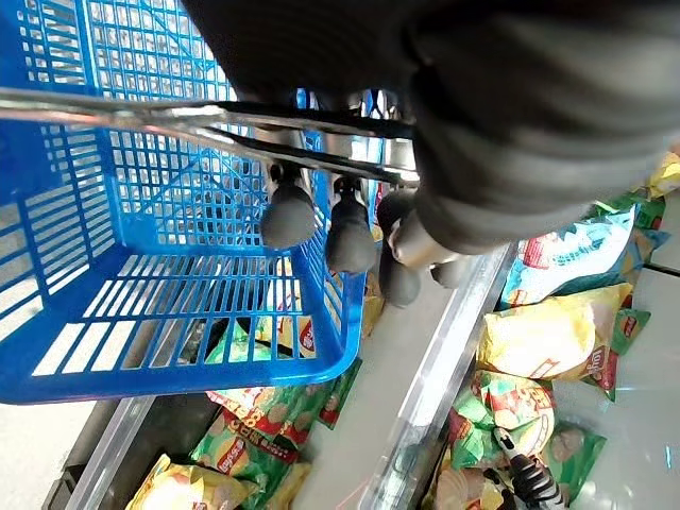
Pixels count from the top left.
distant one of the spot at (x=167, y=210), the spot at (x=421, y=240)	The spot at (x=167, y=210).
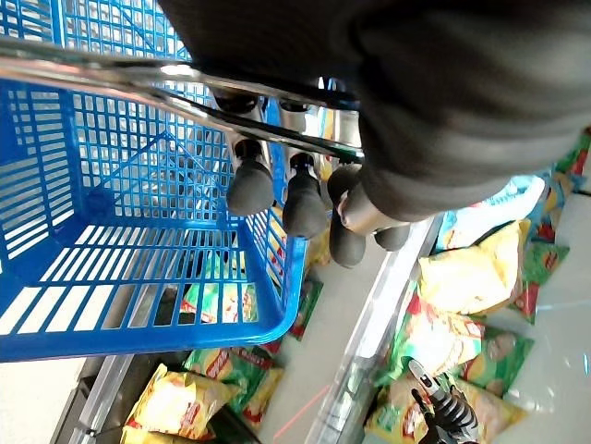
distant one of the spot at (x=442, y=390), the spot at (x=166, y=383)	The spot at (x=166, y=383).
